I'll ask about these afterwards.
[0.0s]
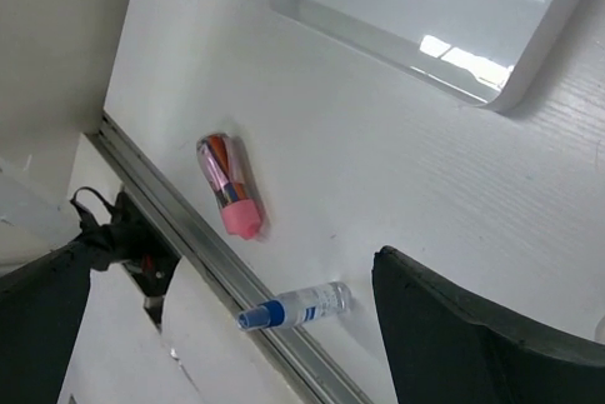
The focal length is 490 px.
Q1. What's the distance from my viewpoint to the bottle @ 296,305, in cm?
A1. 44.2cm

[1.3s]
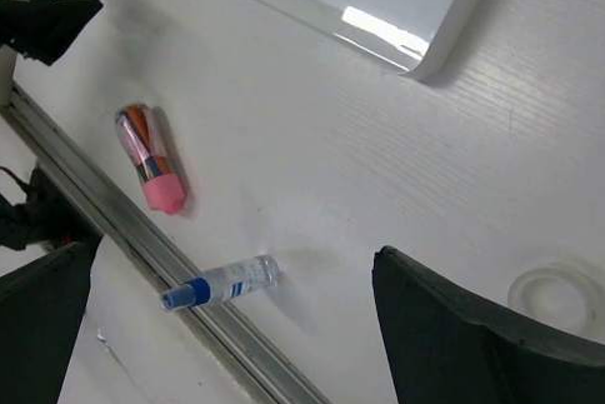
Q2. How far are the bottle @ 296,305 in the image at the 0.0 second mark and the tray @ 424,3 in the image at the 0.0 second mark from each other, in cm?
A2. 28.8cm

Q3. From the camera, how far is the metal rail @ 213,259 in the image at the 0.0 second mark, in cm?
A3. 66.1cm

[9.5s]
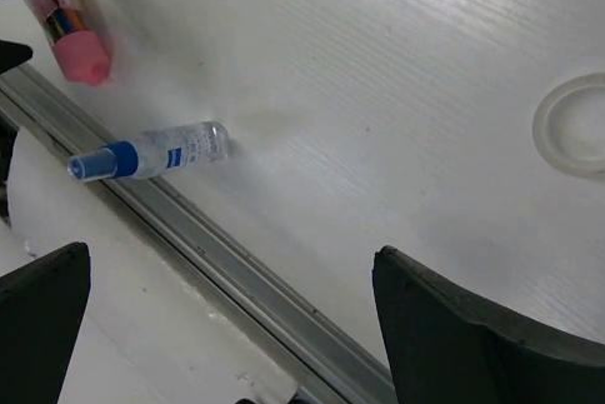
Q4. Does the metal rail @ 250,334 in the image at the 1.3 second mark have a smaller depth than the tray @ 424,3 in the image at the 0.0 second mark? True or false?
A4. False

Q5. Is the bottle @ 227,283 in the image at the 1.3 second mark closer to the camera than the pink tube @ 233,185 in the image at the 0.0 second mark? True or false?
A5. True

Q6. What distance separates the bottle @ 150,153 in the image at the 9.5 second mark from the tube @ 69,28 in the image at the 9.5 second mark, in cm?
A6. 17.5cm

